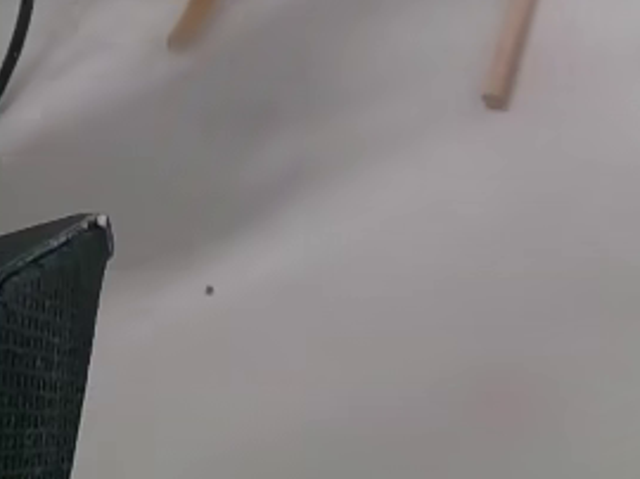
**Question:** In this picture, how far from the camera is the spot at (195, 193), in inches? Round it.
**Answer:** 12 inches.

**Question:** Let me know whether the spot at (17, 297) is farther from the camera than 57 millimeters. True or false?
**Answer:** True.

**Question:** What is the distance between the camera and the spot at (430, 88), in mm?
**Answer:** Roughly 343 millimeters.

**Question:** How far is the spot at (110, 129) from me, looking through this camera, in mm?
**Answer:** About 330 millimeters from the camera.

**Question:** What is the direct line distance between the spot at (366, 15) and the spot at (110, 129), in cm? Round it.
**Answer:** I'd say 11 centimeters.

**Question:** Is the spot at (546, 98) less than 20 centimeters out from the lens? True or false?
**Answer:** False.

